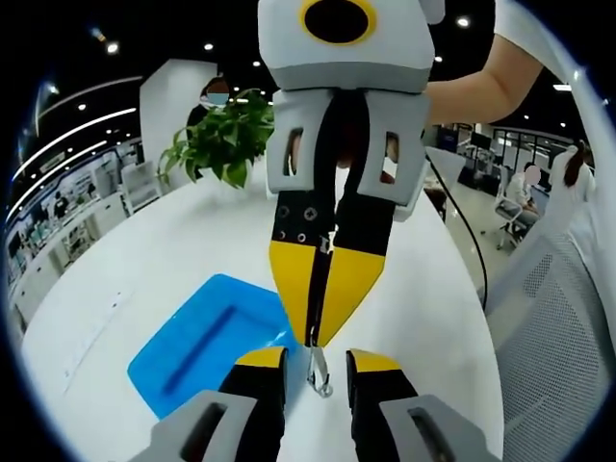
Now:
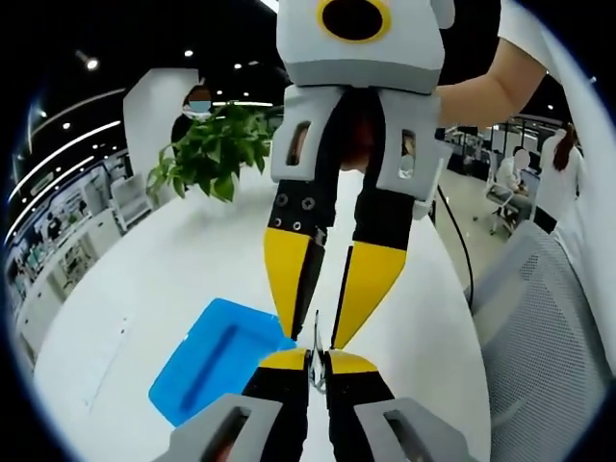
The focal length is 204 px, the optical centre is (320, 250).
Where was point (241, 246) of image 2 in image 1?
[248, 231]
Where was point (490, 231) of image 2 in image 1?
[497, 246]
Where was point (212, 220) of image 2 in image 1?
[222, 206]
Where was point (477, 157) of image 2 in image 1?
[488, 172]
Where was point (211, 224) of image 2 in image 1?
[219, 210]
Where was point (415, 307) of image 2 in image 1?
[427, 302]
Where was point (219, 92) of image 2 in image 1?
[236, 89]
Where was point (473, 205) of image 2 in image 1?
[481, 219]
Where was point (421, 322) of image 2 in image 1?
[432, 318]
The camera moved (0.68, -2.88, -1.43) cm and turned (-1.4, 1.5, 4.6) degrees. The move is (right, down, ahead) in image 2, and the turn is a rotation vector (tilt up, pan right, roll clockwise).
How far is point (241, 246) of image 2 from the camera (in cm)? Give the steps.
In image 1: (248, 231)
Lens distortion: small
With the camera's turn undone = (248, 231) rotated by (1.4, -1.5, -4.6) degrees = (240, 232)
Disparity in y = 232 − 246 = -14 px
Pixels from centre = 232 − 250 = -18 px
Depth = (focal length × move down − pixels from centre × move ahead) / disparity = (204 × (-2.88) − (-18) × (-1.43)) / (-14) = (-587.52 − 25.74) / (-14) = -613.26 / (-14) = 43.8 cm
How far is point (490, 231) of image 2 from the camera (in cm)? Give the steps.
In image 1: (497, 246)
Lens distortion: too large to triangulate
Depth by eye ≈ 180.3 cm
